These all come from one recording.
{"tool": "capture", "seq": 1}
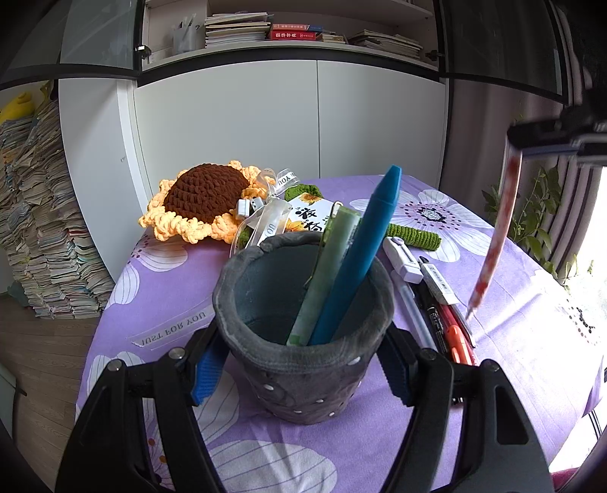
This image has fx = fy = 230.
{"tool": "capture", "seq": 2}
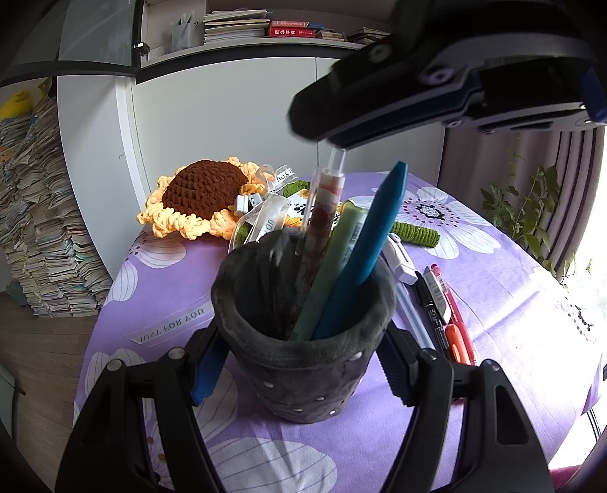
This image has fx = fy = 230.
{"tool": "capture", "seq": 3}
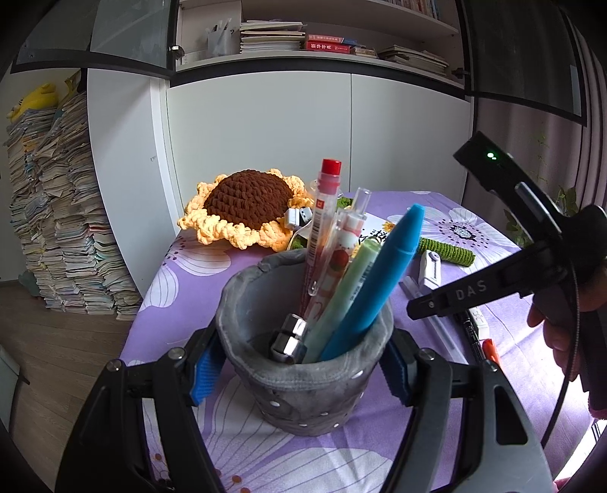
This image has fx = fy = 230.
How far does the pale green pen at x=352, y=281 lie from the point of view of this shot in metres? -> The z-distance from the camera to the pale green pen at x=352, y=281 is 0.08 m.
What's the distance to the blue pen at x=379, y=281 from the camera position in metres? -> The distance between the lens and the blue pen at x=379, y=281 is 0.07 m.
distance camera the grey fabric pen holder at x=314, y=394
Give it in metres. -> Looking through the camera, the grey fabric pen holder at x=314, y=394 is about 0.06 m away.
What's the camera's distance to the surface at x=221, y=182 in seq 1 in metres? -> In camera coordinates, the surface at x=221, y=182 in seq 1 has a depth of 0.29 m.
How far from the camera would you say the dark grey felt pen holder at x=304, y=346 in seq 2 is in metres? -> The dark grey felt pen holder at x=304, y=346 in seq 2 appears at a camera distance of 0.06 m.
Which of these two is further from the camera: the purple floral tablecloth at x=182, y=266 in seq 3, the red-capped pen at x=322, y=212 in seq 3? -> Of the purple floral tablecloth at x=182, y=266 in seq 3 and the red-capped pen at x=322, y=212 in seq 3, the one sitting further away is the purple floral tablecloth.
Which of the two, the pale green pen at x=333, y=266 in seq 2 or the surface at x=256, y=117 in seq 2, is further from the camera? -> Comparing the pale green pen at x=333, y=266 in seq 2 with the surface at x=256, y=117 in seq 2, the object at greater depth is the surface at x=256, y=117 in seq 2.
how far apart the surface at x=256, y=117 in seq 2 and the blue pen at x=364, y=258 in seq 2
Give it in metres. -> A string stretched from the surface at x=256, y=117 in seq 2 to the blue pen at x=364, y=258 in seq 2 would measure 0.60 m.
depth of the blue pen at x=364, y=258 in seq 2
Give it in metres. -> The distance from the camera to the blue pen at x=364, y=258 in seq 2 is 0.08 m.
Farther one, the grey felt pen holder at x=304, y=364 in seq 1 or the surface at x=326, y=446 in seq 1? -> Measured from the camera, the farther of the grey felt pen holder at x=304, y=364 in seq 1 and the surface at x=326, y=446 in seq 1 is the surface at x=326, y=446 in seq 1.
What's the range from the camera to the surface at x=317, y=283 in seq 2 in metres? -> As far as I can tell, the surface at x=317, y=283 in seq 2 is 0.10 m from the camera.
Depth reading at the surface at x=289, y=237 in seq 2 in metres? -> The surface at x=289, y=237 in seq 2 appears at a camera distance of 0.11 m.
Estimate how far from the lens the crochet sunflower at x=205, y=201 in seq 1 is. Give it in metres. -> In camera coordinates, the crochet sunflower at x=205, y=201 in seq 1 has a depth of 0.27 m.
